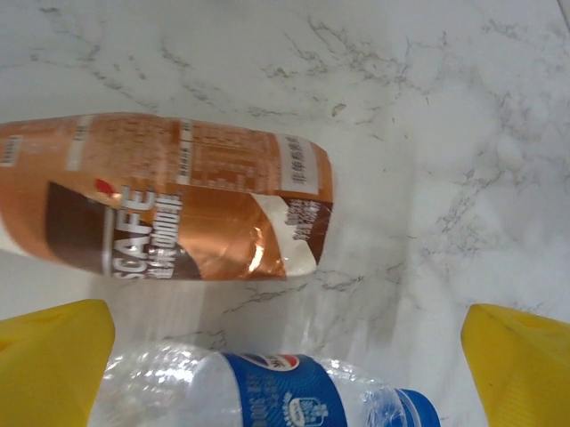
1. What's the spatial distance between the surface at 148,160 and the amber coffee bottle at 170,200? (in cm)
1.4 cm
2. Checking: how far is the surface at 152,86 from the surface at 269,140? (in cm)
8.1 cm
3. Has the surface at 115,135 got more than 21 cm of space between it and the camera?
nope
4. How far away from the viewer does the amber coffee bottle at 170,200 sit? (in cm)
10.4 cm
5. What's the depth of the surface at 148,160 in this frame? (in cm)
10.5 cm
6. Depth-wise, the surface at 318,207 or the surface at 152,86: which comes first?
the surface at 318,207
